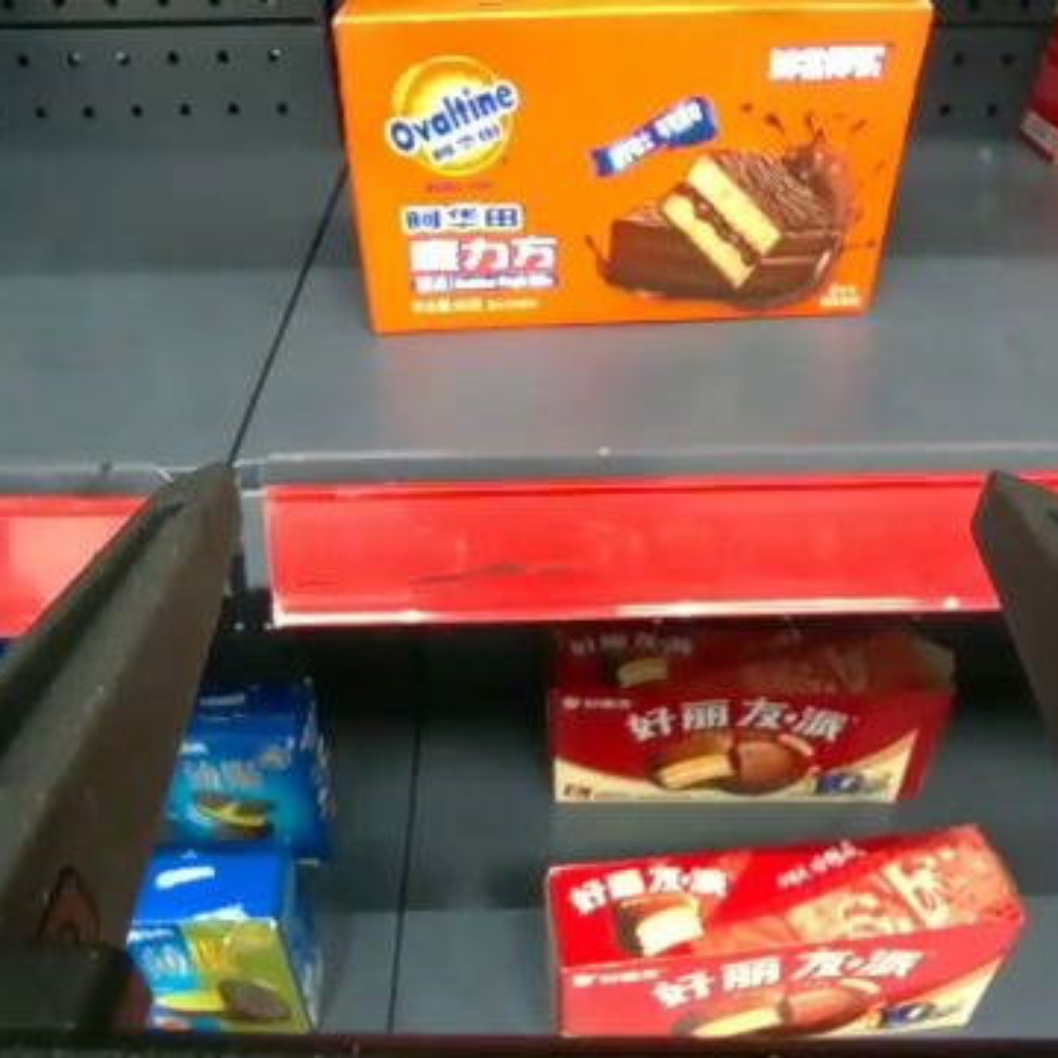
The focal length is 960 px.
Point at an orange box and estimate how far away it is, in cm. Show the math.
Location: (624, 160)
Opposite edges: (351, 166), (897, 166)
Size in pixels = 897 - 351 = 546 px
True size ~ 18.7 cm
Depth = focal length * true size / size in pixels = 960 * 18.7 / 546 = 32.9 cm
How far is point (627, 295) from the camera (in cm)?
34.8
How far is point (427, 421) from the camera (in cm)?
30.1
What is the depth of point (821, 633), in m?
0.669
